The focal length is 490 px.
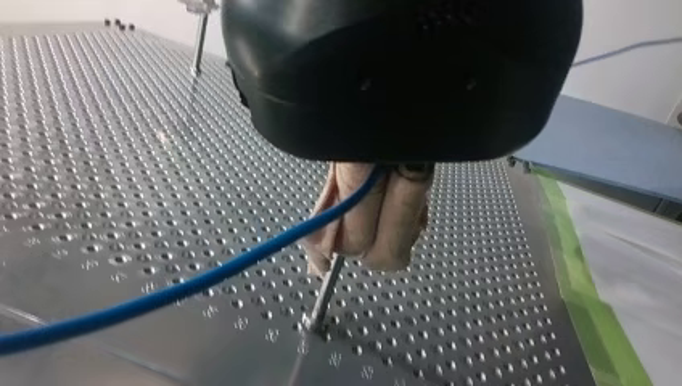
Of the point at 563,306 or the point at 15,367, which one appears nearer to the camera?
the point at 15,367

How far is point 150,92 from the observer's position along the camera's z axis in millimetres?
619

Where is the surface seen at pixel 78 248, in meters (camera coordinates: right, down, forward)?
(-0.169, 0.025, 0.309)

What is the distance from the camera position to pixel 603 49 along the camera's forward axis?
128.3 centimetres

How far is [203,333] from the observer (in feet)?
0.899

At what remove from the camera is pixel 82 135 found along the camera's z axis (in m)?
0.455

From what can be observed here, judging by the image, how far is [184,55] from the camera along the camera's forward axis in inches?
33.12

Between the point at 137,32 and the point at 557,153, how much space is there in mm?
802

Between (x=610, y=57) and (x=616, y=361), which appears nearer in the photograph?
(x=616, y=361)

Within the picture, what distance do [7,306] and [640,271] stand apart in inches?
23.95

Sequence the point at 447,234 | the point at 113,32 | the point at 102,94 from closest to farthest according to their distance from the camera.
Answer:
the point at 447,234, the point at 102,94, the point at 113,32

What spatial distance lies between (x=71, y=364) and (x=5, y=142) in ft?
0.854

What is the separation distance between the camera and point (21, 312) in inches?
9.83

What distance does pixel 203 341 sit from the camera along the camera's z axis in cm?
26.9

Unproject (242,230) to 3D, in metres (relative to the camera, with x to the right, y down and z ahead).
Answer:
(-0.082, 0.018, 0.384)

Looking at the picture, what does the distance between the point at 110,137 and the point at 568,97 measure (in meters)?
1.155

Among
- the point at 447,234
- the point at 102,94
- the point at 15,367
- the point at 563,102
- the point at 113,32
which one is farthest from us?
the point at 563,102

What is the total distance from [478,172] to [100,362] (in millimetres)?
594

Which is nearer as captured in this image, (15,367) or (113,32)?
(15,367)

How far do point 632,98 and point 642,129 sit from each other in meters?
0.239

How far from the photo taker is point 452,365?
314 mm

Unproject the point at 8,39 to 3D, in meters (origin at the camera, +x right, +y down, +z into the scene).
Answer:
(-0.447, -0.223, 0.644)

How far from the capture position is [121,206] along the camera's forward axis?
0.370 m
